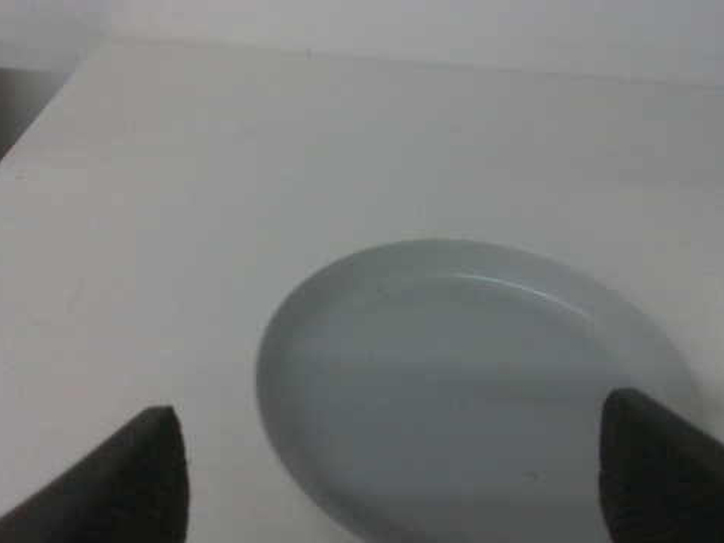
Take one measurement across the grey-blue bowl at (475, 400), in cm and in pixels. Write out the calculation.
True size ≈ 18.2 cm
Edge pixels: (257, 391), (700, 391)
Size in the image = 700 - 257 = 443 px
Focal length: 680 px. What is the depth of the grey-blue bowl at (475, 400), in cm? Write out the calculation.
Depth = focal length * true size / size in the image = 680 * 18.2 / 443 = 27.9 cm
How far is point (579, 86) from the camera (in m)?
0.589
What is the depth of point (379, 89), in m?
0.552
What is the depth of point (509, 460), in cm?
26.6
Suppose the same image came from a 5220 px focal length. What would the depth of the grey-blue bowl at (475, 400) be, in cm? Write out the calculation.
Depth = focal length * true size / size in the image = 5220 * 18.2 / 443 = 214.5 cm
